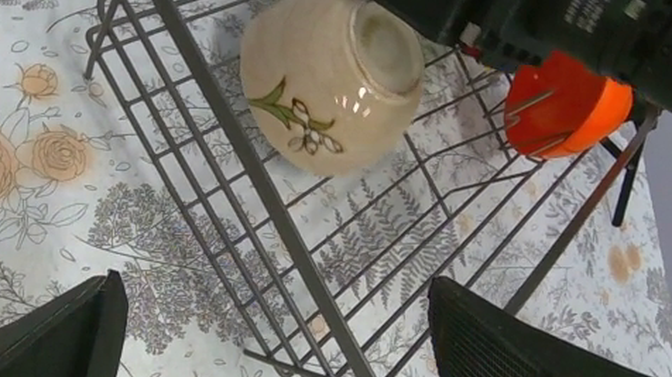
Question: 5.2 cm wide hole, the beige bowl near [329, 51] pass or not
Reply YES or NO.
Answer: NO

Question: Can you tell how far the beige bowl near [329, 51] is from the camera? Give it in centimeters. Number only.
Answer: 31.5

